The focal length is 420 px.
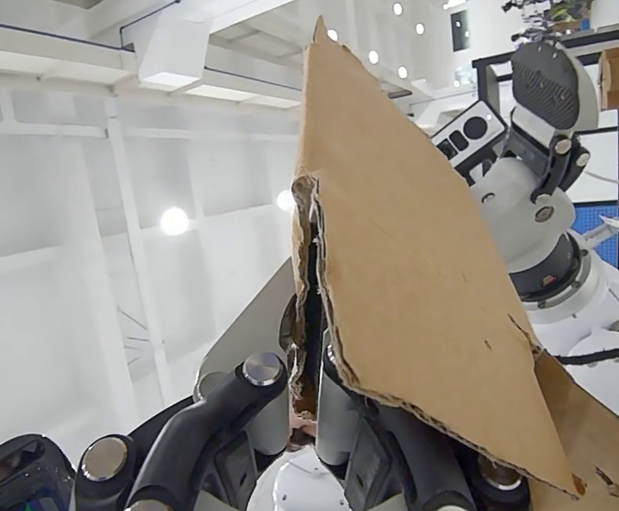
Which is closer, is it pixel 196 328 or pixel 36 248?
pixel 36 248

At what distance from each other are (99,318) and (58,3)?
2.34 m

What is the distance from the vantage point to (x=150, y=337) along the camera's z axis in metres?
3.38

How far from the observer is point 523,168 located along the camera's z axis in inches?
8.99

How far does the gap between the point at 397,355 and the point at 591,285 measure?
0.26 meters

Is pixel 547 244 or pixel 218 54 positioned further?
pixel 218 54

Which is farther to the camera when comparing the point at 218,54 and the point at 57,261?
the point at 218,54

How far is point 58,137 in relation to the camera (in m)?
2.95

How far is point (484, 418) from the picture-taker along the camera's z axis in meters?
0.08

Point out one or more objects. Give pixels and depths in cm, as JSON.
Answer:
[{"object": "cardboard", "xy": [413, 287], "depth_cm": 9.2}]

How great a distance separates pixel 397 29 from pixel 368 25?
2.163 ft

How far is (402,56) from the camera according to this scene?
5.92 meters

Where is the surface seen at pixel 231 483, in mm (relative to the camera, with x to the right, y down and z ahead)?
(-16, 45, 82)

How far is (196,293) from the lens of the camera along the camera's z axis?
12.578ft

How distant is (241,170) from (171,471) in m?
4.36

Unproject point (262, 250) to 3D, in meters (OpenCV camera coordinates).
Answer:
(-0.559, -0.039, 4.449)

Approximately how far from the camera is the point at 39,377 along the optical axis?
2895 millimetres

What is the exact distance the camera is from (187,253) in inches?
148.52
